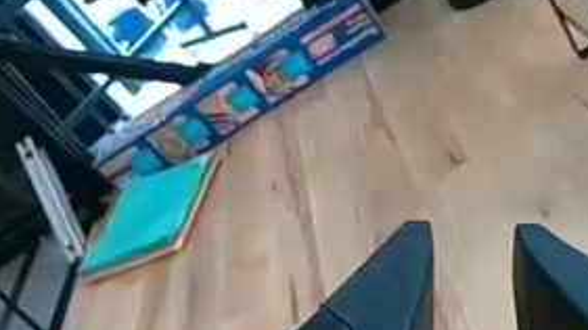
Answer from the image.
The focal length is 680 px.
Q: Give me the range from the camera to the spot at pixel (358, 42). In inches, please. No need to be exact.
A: 28 inches
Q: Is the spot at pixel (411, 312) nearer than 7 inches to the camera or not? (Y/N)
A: Y
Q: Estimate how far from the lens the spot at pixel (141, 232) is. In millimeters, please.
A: 681 millimeters
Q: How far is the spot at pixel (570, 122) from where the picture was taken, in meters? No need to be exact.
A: 0.44 meters
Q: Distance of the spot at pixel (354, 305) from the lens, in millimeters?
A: 76 millimeters
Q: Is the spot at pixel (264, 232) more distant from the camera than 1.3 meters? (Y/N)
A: N
